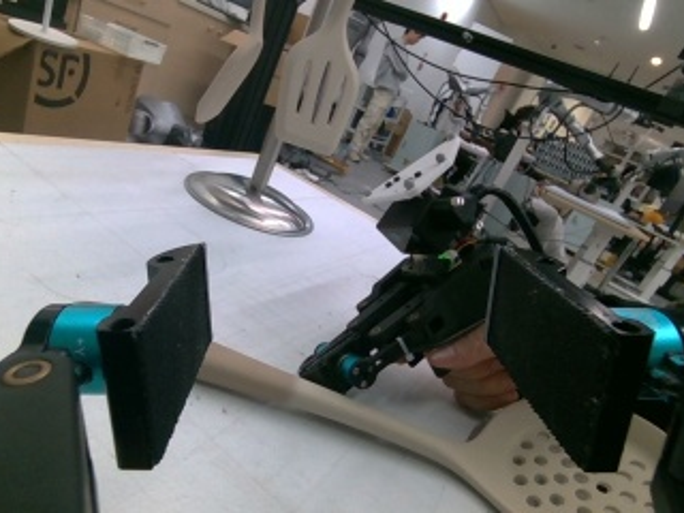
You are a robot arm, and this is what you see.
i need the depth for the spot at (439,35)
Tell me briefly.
About 114.1 cm.
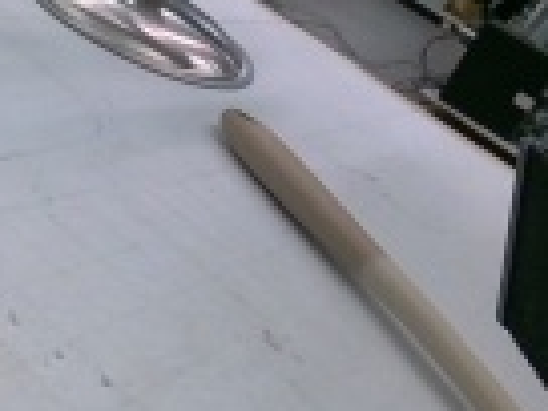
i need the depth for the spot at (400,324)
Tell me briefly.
About 33.7 cm.
